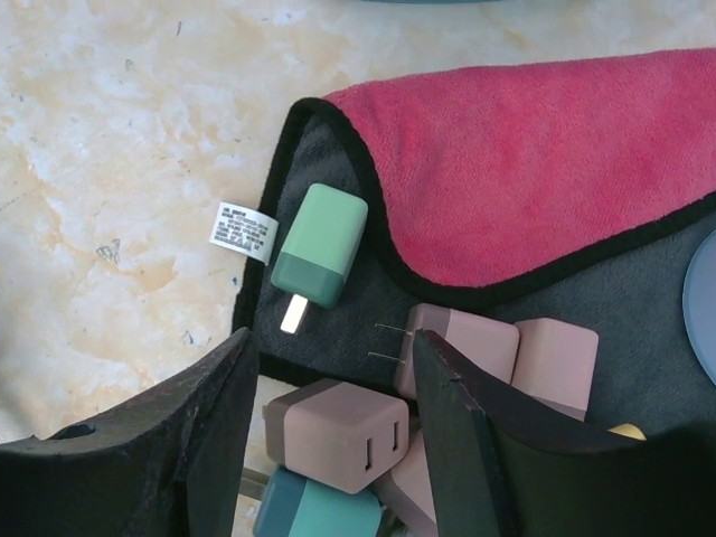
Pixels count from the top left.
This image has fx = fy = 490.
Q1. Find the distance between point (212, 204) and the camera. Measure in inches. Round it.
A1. approx. 9 inches

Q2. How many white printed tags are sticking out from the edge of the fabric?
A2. Just one

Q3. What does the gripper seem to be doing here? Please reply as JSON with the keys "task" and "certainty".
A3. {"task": "picking up or sorting small plug-like blocks", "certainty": "moderate"}

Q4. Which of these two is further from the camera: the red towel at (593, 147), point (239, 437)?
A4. the red towel at (593, 147)

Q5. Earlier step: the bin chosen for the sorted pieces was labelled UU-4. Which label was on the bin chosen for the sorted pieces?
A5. The chosen bin was labelled UU-4.

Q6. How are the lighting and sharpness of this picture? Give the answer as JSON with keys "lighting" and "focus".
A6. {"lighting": "bright and fairly even", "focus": "mostly sharp"}

